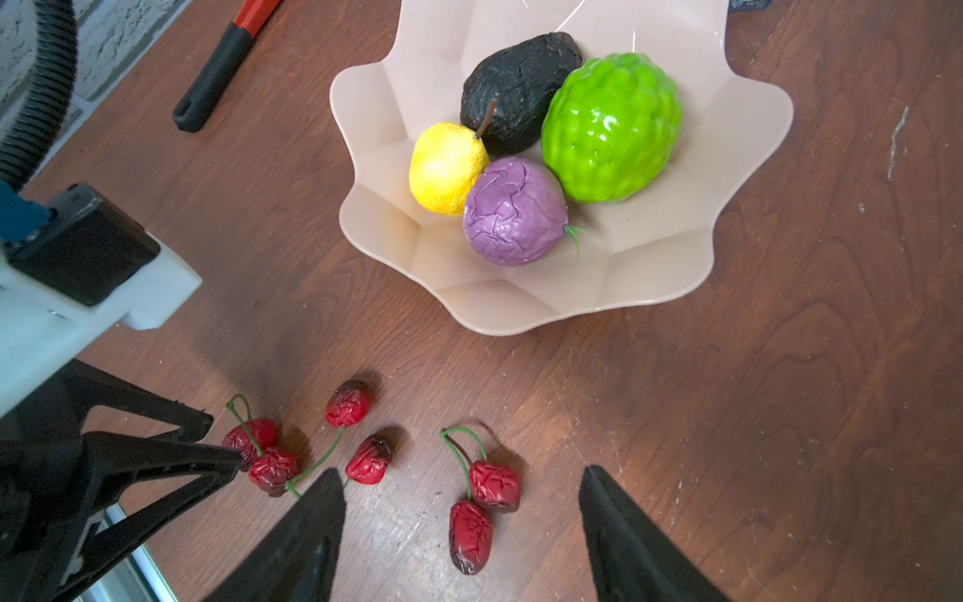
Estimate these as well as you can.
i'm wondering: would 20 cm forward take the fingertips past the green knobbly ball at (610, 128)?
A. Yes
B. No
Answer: A
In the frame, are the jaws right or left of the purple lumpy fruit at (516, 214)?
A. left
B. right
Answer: A
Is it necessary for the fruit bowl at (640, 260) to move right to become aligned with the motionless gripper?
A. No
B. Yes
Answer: A
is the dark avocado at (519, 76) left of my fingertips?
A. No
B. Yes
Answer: A
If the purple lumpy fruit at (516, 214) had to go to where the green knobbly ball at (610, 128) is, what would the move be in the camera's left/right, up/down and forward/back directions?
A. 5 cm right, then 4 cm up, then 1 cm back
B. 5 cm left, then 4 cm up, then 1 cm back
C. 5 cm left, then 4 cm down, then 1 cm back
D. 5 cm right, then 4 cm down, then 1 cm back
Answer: A
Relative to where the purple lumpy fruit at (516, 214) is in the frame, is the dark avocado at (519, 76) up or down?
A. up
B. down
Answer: A
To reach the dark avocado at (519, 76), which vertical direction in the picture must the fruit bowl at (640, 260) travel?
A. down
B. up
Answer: B
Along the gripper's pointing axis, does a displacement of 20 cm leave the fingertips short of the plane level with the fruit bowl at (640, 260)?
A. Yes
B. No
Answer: B
